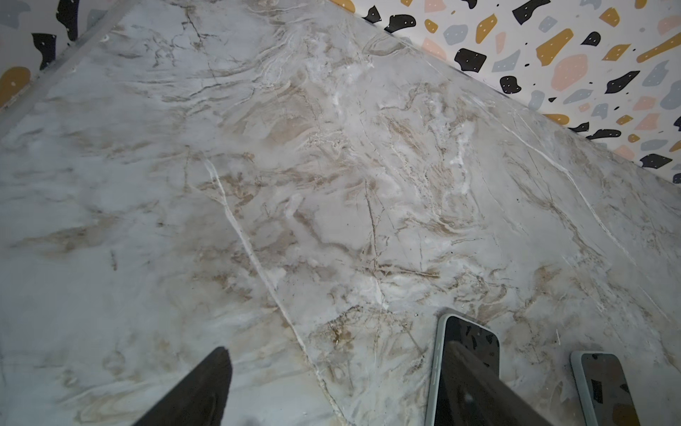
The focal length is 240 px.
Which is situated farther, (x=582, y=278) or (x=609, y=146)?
(x=609, y=146)

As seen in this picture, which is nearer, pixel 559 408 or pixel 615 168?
pixel 559 408

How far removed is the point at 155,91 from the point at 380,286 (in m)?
0.31

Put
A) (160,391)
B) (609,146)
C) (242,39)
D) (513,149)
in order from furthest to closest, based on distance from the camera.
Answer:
(609,146) → (513,149) → (242,39) → (160,391)

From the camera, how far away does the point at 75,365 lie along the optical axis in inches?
6.78

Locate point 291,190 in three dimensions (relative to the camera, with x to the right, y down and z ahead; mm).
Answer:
(-50, -32, 266)

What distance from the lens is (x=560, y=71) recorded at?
43.9 cm

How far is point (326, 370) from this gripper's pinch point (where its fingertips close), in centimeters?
14.3

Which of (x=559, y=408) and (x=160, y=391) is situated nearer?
(x=160, y=391)

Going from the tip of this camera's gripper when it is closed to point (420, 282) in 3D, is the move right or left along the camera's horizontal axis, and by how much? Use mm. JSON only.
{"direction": "right", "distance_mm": 96}

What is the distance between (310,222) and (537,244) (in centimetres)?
33.2

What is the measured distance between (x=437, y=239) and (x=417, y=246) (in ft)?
0.10

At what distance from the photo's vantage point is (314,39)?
1.181 ft

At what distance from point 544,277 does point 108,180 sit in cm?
52.0

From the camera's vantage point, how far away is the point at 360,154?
31.1cm

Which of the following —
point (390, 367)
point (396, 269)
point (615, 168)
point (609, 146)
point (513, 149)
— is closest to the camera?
point (390, 367)

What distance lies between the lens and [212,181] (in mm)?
244

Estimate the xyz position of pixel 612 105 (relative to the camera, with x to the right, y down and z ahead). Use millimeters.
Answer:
(536, -212, 465)

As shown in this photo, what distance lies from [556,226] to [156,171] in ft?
1.77

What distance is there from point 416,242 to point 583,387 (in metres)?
0.25

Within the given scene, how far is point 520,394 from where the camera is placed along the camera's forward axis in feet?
0.86

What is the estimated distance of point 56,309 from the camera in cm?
17.9

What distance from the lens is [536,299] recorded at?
313 millimetres

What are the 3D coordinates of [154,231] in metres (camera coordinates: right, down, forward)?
(-0.163, 0.009, 0.214)

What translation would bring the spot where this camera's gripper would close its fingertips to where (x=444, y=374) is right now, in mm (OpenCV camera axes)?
(42, 5, -3)

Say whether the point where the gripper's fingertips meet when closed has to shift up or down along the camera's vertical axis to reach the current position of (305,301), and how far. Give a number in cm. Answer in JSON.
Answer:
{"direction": "down", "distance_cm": 2.2}

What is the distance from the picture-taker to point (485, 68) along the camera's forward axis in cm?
46.3
